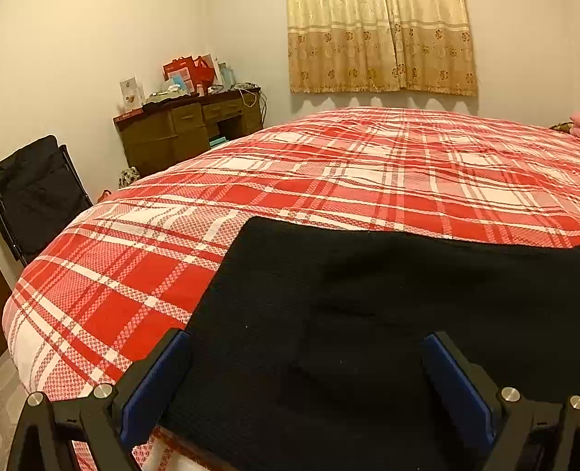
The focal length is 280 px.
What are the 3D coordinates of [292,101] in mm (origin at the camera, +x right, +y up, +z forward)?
(12, 1177, 2283)

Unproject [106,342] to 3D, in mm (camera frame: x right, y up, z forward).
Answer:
(-100, -56, 120)

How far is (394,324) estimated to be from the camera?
112mm

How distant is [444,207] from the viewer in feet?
0.748

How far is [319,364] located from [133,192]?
32.2cm

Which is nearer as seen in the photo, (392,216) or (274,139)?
(392,216)

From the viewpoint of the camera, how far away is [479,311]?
0.109m

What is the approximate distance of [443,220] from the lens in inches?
8.13

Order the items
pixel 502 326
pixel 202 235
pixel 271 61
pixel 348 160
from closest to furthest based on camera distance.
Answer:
pixel 502 326 < pixel 202 235 < pixel 348 160 < pixel 271 61

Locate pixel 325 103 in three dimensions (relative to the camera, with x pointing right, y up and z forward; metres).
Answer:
(0.285, 1.123, 2.185)

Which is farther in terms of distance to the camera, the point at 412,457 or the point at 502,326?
the point at 502,326

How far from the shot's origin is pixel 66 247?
8.17 inches

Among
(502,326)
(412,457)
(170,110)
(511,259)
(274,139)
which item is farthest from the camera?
(170,110)

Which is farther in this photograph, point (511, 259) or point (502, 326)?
point (511, 259)

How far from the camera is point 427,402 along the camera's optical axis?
8.1 centimetres

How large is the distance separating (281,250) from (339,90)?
225.5cm

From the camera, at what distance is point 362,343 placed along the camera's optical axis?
0.107 metres

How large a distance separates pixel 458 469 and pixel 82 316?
20.4cm

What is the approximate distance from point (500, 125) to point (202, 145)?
5.541 ft

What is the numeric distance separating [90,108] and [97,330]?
6.534 feet

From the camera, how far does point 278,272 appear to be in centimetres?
13.6

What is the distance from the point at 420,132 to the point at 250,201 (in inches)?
19.69

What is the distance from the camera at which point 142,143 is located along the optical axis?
1.640 m
